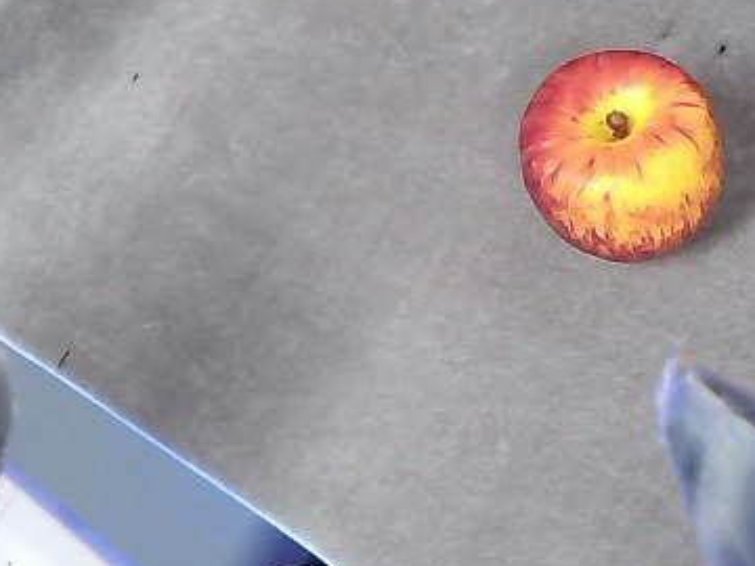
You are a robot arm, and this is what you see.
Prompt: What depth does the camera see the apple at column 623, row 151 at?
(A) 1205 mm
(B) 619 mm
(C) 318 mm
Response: (C) 318 mm

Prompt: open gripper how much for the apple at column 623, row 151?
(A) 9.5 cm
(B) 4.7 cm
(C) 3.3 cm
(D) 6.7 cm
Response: (D) 6.7 cm

